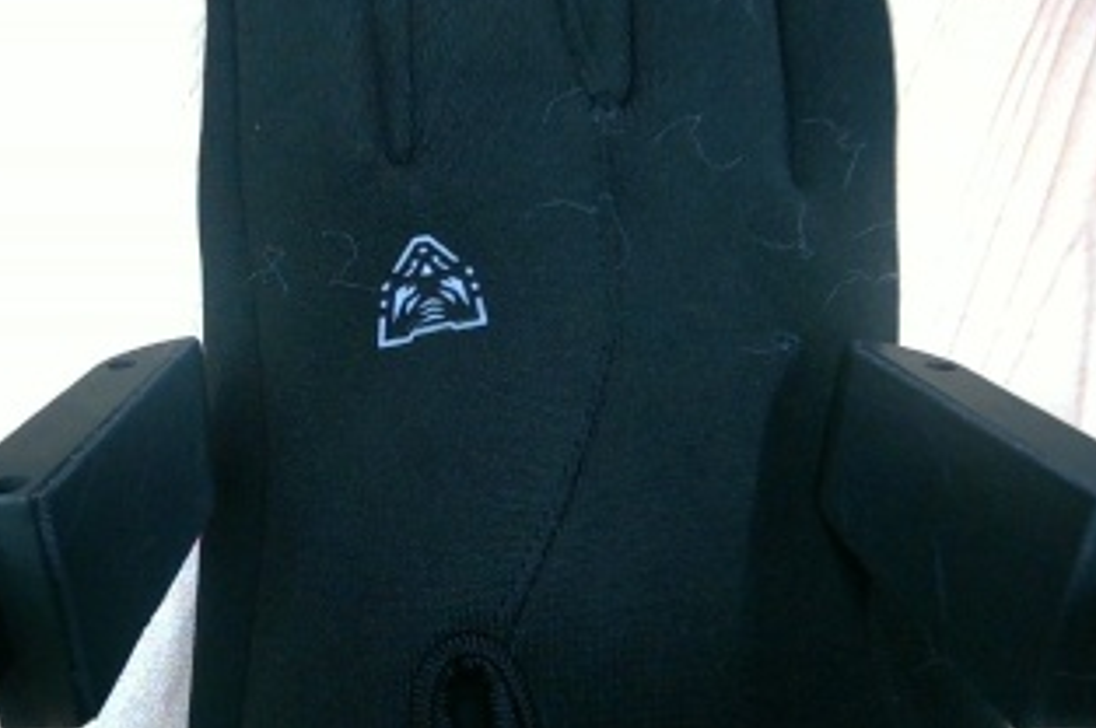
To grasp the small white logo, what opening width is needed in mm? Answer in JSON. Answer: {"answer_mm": 13}
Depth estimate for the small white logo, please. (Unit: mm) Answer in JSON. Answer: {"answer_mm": 106}
